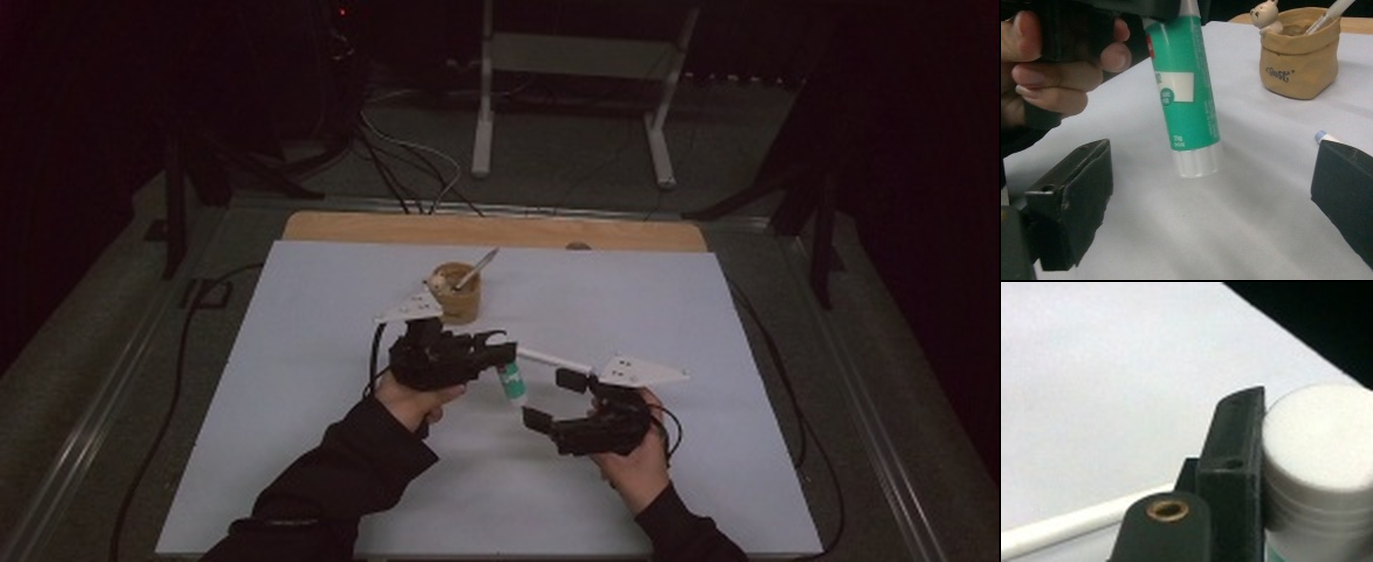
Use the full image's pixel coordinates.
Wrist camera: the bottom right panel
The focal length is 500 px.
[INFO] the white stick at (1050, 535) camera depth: 24.9 centimetres
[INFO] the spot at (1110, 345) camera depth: 39.5 centimetres
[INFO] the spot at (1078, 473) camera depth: 29.3 centimetres
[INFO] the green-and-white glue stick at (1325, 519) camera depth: 8.4 centimetres
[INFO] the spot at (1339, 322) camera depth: 108.3 centimetres
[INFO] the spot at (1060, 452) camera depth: 30.0 centimetres
